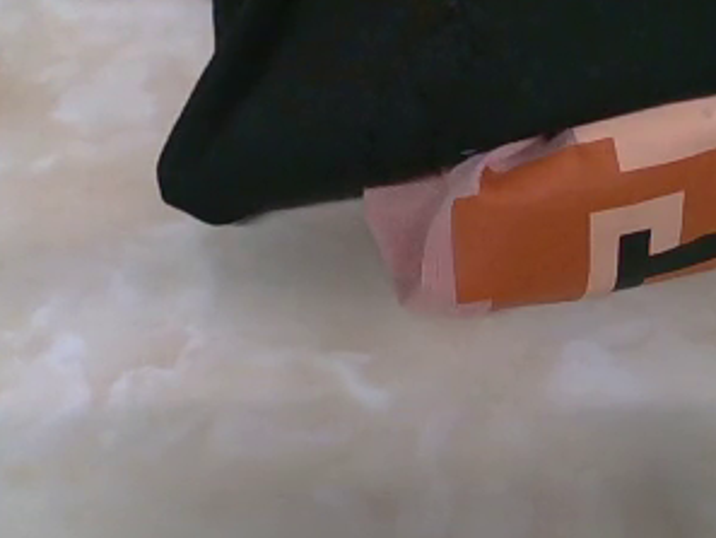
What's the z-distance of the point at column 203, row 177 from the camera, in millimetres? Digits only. 210
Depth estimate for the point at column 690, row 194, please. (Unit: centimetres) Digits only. 18.5
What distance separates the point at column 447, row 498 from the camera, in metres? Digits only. 0.186
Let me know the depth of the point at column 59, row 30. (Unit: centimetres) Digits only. 28.6
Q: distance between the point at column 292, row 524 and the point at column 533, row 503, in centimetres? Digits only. 4.7
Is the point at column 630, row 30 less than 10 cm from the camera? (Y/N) N
